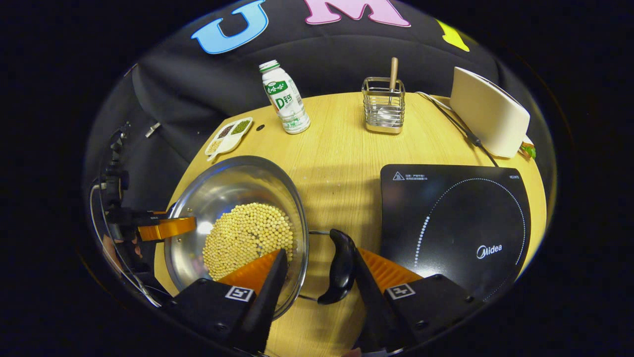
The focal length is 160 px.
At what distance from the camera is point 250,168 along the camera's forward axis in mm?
202

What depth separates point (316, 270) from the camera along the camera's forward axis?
17.8 centimetres

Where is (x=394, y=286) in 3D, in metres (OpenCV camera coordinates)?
(0.047, 0.073, 0.070)

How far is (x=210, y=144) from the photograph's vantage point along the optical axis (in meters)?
0.442

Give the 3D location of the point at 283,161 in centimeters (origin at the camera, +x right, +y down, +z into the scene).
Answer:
(-6.8, -4.6, 31.5)

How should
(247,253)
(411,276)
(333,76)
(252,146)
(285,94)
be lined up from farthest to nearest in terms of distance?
(333,76)
(252,146)
(285,94)
(247,253)
(411,276)

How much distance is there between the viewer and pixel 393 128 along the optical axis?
265mm

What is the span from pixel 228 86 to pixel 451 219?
2.561 ft

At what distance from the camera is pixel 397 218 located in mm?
142

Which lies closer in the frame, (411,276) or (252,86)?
(411,276)

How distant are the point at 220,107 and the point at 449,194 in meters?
0.806

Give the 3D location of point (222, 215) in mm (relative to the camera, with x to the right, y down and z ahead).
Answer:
(-167, 67, 238)

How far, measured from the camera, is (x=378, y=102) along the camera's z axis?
0.239 meters

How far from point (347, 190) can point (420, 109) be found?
32.0 cm

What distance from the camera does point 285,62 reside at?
16.29 inches

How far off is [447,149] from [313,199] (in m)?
0.271

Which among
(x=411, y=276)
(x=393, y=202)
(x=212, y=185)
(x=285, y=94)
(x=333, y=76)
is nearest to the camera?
(x=411, y=276)

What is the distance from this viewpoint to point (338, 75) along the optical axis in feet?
1.522

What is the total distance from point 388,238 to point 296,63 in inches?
24.88

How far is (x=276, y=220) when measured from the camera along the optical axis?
0.209 m

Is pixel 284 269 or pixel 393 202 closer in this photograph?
pixel 284 269

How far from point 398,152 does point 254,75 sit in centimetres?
59.0

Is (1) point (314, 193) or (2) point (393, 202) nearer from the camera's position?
(2) point (393, 202)
